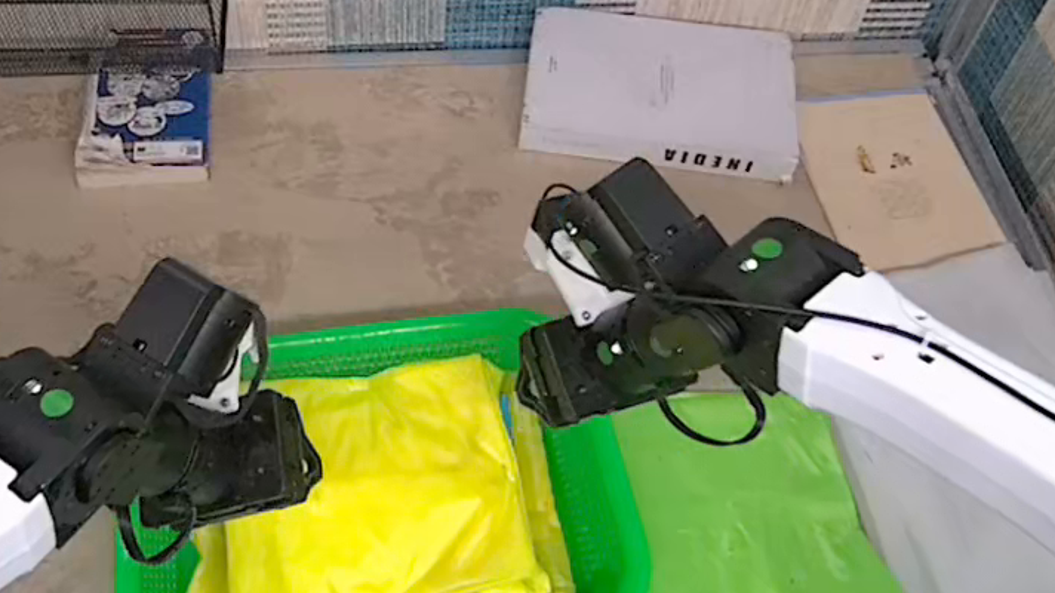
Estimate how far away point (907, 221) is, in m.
1.087
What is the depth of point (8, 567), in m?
0.496
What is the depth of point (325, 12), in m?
1.220
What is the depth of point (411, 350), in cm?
91.7
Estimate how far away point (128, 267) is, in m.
1.061
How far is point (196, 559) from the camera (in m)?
0.848
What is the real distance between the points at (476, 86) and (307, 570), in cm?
56.4
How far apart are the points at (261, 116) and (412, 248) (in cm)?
23.9
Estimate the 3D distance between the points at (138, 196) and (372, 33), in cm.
31.8
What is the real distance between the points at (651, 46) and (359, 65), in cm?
31.5
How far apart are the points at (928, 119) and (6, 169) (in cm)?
95.2
